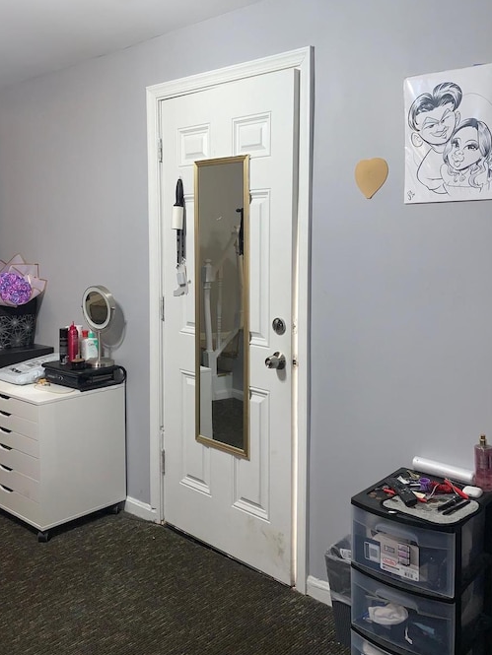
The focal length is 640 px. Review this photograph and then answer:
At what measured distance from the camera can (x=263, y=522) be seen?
9.05ft

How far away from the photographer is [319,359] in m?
2.53

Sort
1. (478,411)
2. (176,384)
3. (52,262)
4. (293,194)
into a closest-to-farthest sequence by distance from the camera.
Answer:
(478,411) < (293,194) < (176,384) < (52,262)

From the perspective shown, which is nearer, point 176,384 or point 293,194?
point 293,194

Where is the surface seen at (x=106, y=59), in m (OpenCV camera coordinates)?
(-0.72, -1.39, 3.25)

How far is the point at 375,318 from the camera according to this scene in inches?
92.3

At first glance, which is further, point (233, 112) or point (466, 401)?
point (233, 112)

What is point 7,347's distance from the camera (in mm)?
3730

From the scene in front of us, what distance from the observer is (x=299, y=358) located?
2580 mm

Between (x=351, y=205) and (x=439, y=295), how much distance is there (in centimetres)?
47

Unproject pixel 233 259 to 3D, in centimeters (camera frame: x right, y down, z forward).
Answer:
(-6, -29, 276)

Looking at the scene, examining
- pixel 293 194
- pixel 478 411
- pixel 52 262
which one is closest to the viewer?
pixel 478 411

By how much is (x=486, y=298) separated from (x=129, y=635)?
1715 mm

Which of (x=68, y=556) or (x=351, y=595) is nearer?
(x=351, y=595)

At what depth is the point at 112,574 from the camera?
278 centimetres

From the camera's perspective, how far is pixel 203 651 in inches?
89.8

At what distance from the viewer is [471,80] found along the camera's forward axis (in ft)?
6.57

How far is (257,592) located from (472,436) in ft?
3.64

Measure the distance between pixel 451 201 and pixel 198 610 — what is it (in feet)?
5.82

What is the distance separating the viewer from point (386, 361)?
233 centimetres

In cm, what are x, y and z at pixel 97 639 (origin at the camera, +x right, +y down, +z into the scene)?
(-53, 111, 234)

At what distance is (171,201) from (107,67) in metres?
0.87

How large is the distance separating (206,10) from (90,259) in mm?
1474
